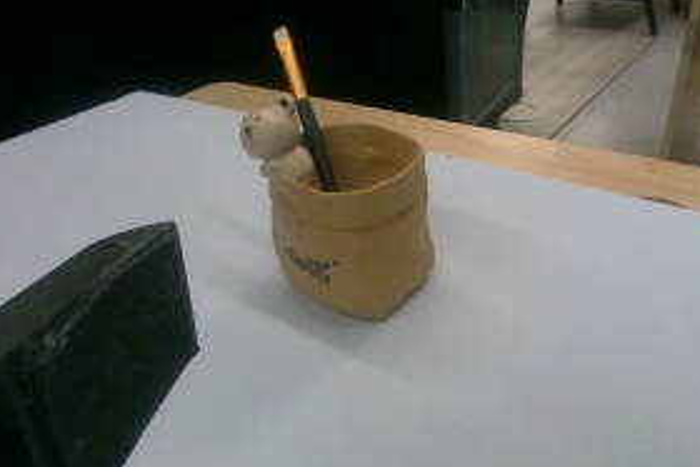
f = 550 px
I'm curious how wide the tan cup is.
1. 76 millimetres
2. 36 millimetres
=> 1
